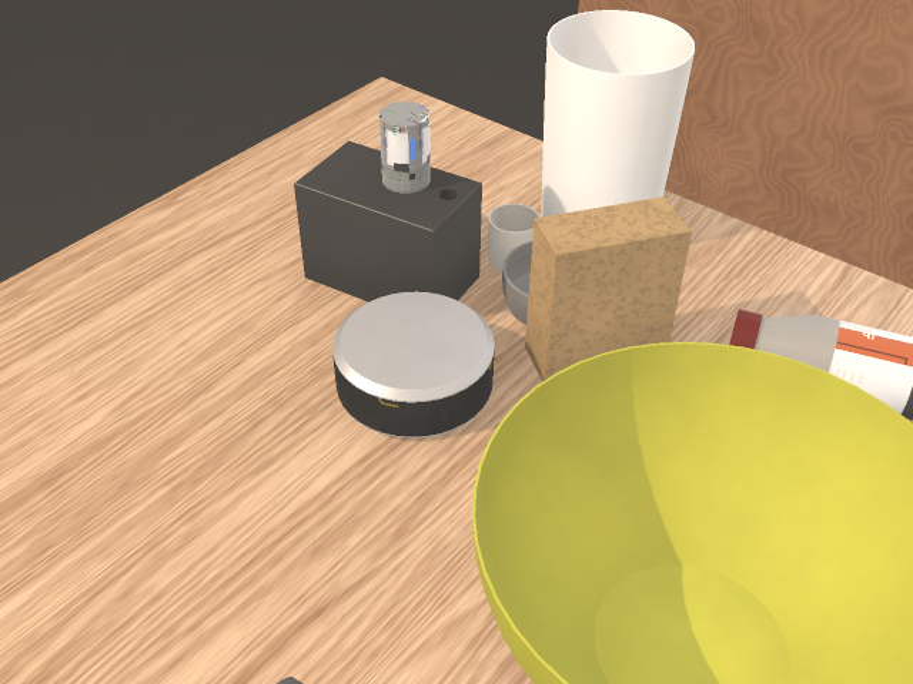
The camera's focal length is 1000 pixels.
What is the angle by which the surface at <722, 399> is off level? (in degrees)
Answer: approximately 69 deg
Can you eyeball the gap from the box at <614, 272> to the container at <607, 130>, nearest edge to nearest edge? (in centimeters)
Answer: approximately 6.1 centimeters
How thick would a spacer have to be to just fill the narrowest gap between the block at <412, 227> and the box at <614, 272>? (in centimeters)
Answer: approximately 5.4 centimeters
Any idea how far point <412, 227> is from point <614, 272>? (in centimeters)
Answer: approximately 11.3 centimeters
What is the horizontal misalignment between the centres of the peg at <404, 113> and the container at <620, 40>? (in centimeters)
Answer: approximately 13.4 centimeters
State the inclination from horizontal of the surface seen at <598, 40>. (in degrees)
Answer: approximately 88 deg
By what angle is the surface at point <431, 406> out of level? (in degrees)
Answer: approximately 89 deg
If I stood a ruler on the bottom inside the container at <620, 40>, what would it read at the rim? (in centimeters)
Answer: approximately 12.6 centimeters
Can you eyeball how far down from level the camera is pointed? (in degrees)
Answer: approximately 42 deg
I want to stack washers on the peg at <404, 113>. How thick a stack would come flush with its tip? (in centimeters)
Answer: approximately 4.2 centimeters
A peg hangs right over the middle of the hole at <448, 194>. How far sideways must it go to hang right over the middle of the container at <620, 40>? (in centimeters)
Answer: approximately 12.0 centimeters
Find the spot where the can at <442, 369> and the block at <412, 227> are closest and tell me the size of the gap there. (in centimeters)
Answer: approximately 0.7 centimeters
